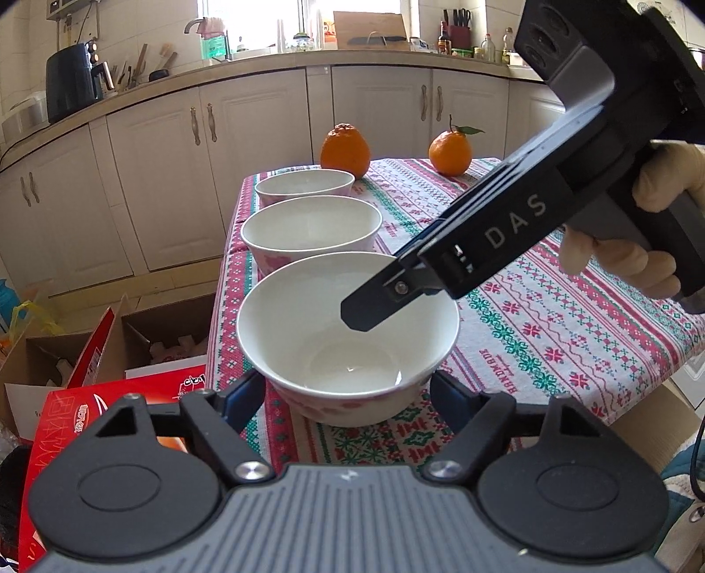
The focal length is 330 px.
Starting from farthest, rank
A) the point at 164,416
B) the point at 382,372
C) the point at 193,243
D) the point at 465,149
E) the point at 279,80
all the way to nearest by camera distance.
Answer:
the point at 193,243 > the point at 279,80 > the point at 465,149 > the point at 382,372 > the point at 164,416

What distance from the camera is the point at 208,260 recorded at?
1212mm

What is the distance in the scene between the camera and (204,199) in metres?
1.076

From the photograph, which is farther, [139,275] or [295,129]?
[139,275]

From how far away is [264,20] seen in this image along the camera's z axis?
111.4 cm

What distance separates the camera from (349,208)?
0.917 feet

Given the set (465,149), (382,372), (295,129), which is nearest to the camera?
(382,372)

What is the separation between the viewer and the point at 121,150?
87.1 cm

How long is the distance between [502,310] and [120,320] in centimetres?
68.0

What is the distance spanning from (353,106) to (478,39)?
33.82 inches

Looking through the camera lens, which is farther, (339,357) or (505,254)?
(339,357)

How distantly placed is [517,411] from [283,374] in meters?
0.112

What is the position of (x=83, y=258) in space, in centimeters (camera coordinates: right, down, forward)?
(-111.4, -16.1, 104.0)

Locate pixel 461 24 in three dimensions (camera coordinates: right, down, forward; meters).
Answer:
(0.561, -1.361, 1.152)

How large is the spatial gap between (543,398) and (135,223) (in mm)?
1325

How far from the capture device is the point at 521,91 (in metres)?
0.980

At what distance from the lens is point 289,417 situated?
0.165m

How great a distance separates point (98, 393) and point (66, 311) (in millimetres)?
1272

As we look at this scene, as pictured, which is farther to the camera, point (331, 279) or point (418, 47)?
point (418, 47)

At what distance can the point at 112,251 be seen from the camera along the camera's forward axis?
3.509ft

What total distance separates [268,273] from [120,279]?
129.5 cm

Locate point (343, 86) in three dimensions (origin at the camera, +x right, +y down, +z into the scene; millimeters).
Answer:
(-21, -715, 955)

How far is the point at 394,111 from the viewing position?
104.4 centimetres
